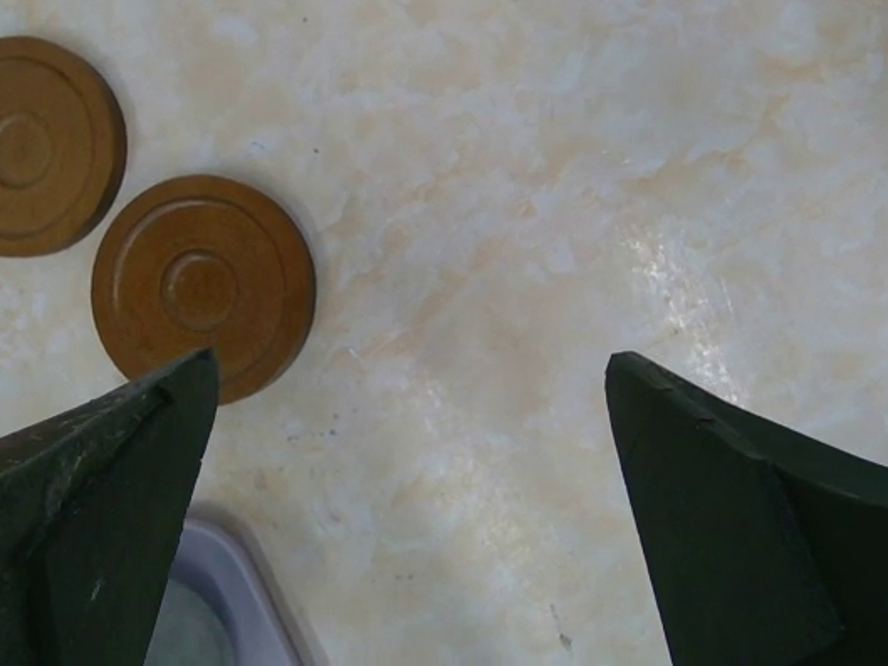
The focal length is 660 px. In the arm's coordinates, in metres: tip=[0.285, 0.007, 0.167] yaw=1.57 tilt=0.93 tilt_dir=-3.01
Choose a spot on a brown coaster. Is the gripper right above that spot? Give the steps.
Brown coaster: at (19, 128)
Where the gripper would land: (472, 327)
Gap right in the image: about -0.224 m
Gap up in the image: about 0.096 m
Image right, in the arm's axes = (cos(yaw), sin(yaw)) = (cos(1.57), sin(1.57)) = (0.001, 1.000)
Image up, in the arm's axes = (-sin(yaw), cos(yaw)) = (-1.000, 0.001)
Move = gap right * image right + gap up * image up = -0.224 * (0.001, 1.000) + 0.096 * (-1.000, 0.001) = (-0.096, -0.224) m
Goal = tip + move = (0.285, 0.007) + (-0.096, -0.224) = (0.189, -0.217) m
Length of the move = sqrt((-0.096)^2 + (-0.224)^2) = 0.244 m
Lined up (within 0.02 m)? 0.244 >= 0.02, so no
